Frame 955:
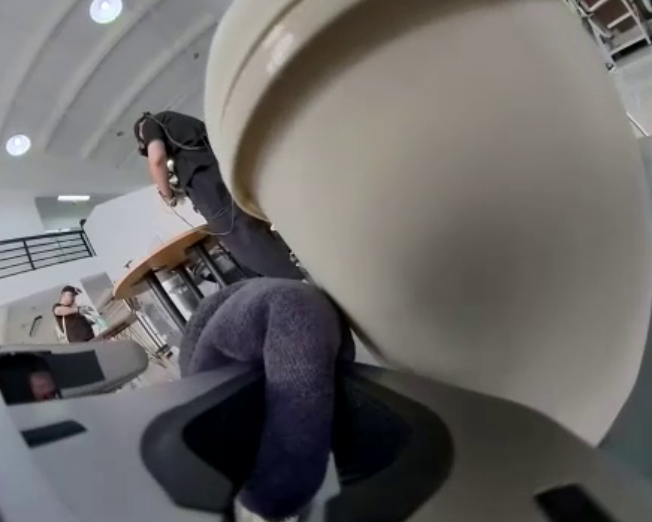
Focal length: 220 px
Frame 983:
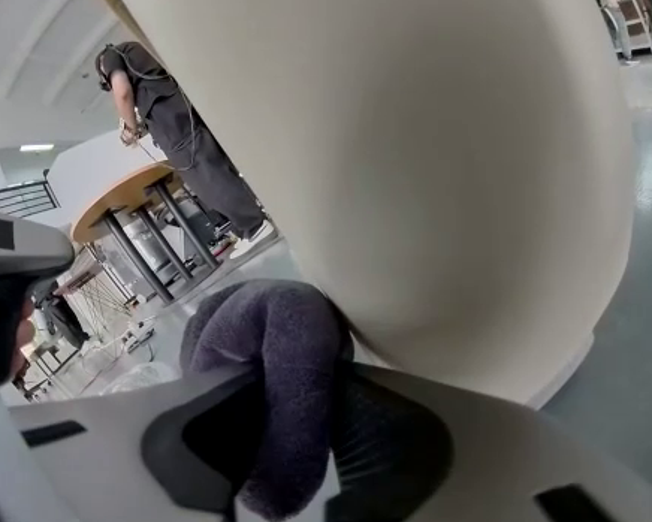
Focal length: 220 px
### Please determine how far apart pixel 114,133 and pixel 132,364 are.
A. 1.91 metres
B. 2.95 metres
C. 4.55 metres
C

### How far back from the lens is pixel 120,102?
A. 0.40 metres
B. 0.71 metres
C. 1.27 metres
B

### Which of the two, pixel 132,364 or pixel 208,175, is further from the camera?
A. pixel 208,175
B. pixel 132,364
A

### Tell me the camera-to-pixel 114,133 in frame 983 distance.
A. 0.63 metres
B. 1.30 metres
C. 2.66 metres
C

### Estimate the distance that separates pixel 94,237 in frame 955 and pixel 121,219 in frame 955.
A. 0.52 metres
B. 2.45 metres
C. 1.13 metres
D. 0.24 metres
C

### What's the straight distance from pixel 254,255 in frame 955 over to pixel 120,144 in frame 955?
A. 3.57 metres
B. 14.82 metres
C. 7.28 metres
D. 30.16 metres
C

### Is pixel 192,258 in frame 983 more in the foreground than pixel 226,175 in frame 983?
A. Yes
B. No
B

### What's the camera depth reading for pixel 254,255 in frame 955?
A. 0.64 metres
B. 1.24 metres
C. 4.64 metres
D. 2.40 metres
B

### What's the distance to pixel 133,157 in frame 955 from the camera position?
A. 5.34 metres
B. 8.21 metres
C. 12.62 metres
A

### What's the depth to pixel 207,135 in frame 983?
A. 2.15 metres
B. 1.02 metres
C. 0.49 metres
B

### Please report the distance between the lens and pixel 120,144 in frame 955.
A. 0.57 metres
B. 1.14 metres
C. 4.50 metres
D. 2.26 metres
C

